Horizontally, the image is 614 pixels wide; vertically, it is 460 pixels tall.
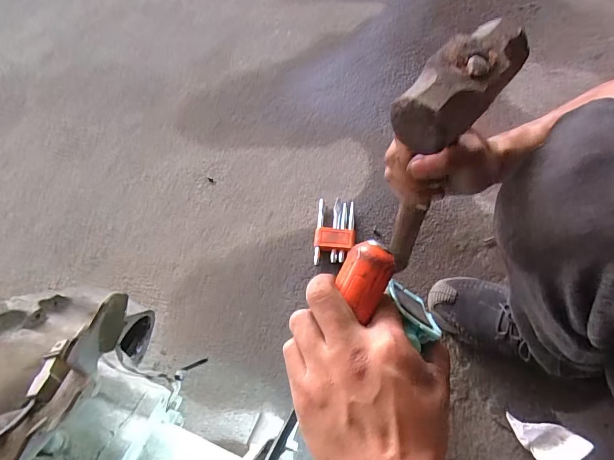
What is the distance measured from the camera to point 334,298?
0.865 feet

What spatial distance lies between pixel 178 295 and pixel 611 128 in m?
0.58

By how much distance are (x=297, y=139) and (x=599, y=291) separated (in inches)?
25.28

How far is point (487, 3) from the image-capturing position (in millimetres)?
1048

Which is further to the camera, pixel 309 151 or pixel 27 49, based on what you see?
pixel 27 49

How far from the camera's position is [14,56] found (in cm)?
87.5

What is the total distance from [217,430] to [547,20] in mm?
1225

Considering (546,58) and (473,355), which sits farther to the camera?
(546,58)

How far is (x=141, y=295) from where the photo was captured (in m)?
0.63

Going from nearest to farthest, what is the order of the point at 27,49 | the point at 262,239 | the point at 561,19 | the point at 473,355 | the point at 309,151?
the point at 473,355 → the point at 262,239 → the point at 309,151 → the point at 27,49 → the point at 561,19

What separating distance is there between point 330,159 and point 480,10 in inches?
25.78

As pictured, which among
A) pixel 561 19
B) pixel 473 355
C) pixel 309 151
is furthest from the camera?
pixel 561 19

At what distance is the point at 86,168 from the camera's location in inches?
29.39

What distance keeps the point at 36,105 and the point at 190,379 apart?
0.64 m

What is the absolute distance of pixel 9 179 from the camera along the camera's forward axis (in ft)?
2.42

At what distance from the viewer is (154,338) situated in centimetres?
60.0

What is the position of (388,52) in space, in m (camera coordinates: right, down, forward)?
(0.195, -0.422, 0.926)

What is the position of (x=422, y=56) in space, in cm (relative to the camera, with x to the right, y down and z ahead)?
(26.9, -40.4, 90.2)

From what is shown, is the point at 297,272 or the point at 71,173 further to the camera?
the point at 71,173

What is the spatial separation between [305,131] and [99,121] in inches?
15.67

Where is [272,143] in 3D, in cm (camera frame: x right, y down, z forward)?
(-6.7, -16.9, 78.2)

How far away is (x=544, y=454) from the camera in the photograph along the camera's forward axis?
1.646 feet

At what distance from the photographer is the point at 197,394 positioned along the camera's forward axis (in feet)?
1.84
